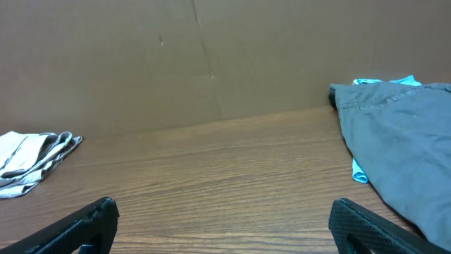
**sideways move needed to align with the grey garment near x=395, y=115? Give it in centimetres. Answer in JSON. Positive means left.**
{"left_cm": -30.2}

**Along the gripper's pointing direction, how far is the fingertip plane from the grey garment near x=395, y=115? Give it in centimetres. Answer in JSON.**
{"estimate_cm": 30.2}

